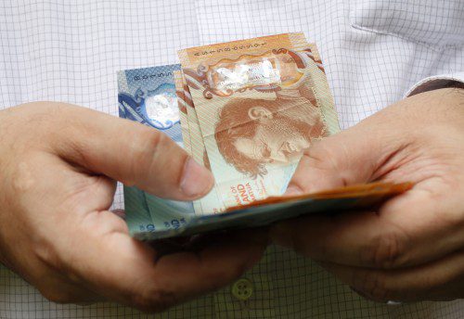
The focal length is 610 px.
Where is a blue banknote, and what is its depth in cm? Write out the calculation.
Location: (159, 116)
Edge pixels: (148, 68), (157, 231)
Size in the image = sqrt((157 - 148)**2 + (231 - 68)**2) = 163 px
Actual size ~ 8.3 cm
Distance = focal length * actual size / size in the image = 610 * 8.3 / 163 = 31.1 cm
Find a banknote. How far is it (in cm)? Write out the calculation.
Location: (257, 111)
Edge pixels: (248, 202), (264, 37)
Size in the image = sqrt((264 - 248)**2 + (202 - 37)**2) = 166 px
Actual size ~ 8.6 cm
Distance = focal length * actual size / size in the image = 610 * 8.6 / 166 = 31.6 cm
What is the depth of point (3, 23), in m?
0.338
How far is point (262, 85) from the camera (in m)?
0.323
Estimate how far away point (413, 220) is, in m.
0.253
